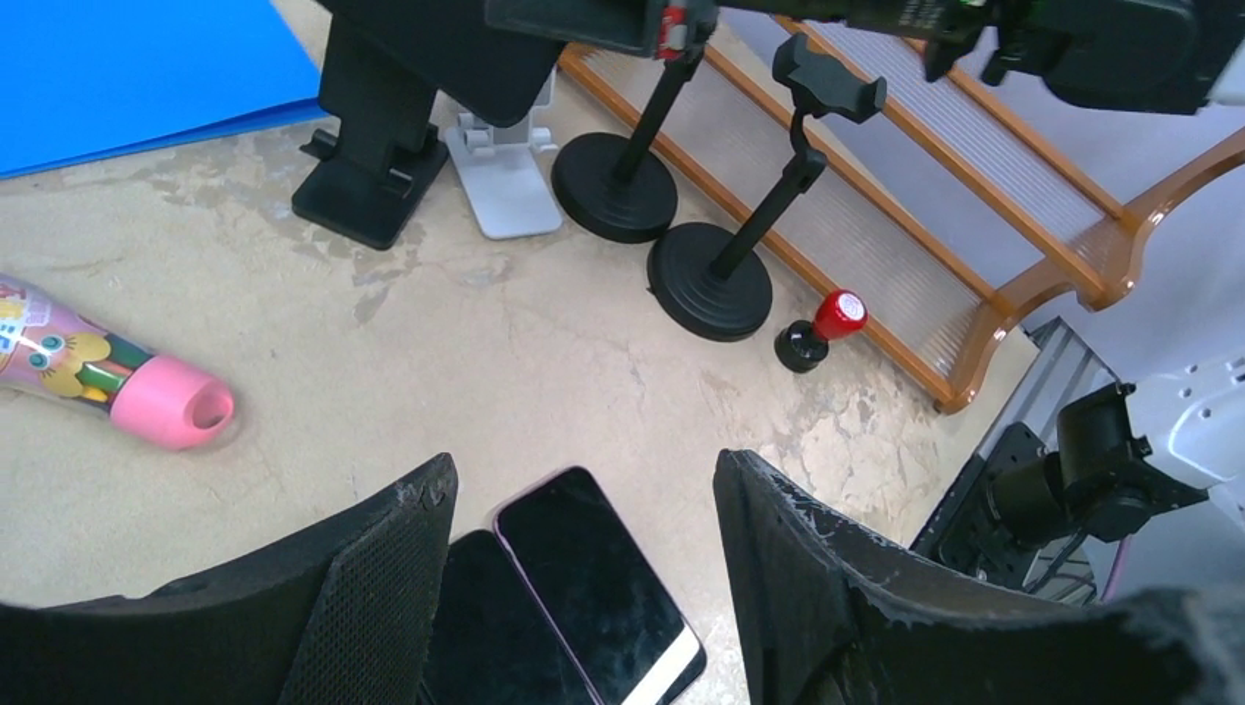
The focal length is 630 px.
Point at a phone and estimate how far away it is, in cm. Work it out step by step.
Position in the image: (620, 624)
Edge pixels: (553, 625), (650, 566)
Span in pixels = sqrt((650 - 553)^2 + (625 - 566)^2) = 114 px
Real span: about 6.8 cm
Distance = focal length * real span / span in pixels = 630 * 6.8 / 114 = 37.6 cm
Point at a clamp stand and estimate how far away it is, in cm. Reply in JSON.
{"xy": [711, 285], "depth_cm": 51.3}
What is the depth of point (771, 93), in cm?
70.5
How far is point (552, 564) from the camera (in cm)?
36.8
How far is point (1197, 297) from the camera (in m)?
0.61
